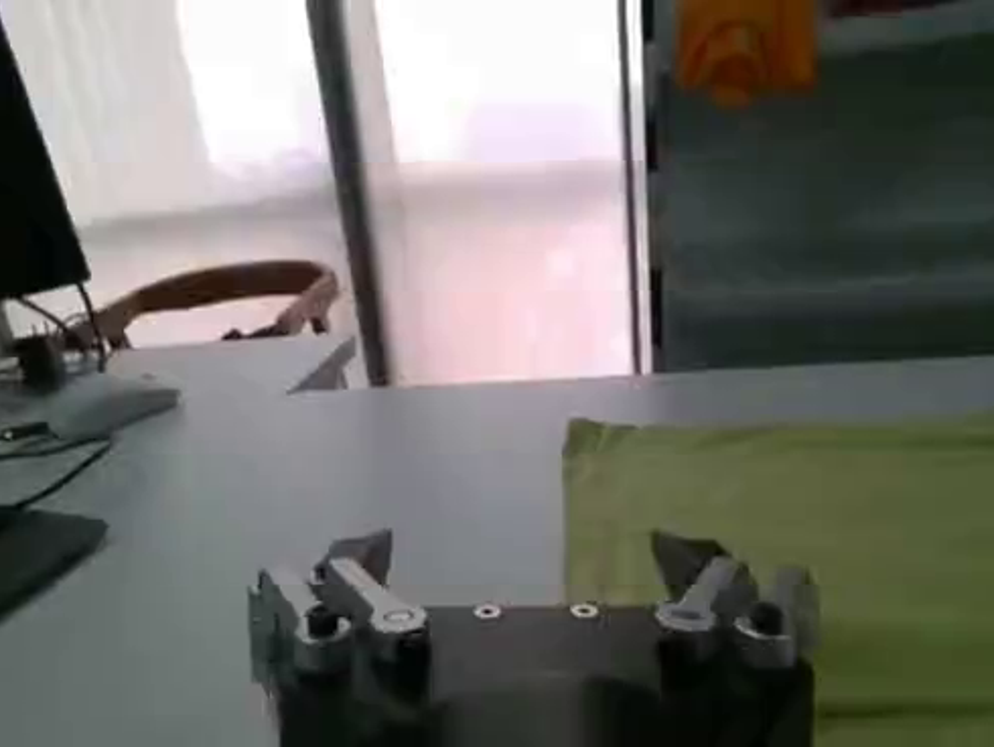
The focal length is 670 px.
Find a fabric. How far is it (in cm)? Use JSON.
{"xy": [749, 45], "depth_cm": 90.0}
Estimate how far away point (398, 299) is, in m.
1.767
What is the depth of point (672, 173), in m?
1.334
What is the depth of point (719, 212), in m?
1.344
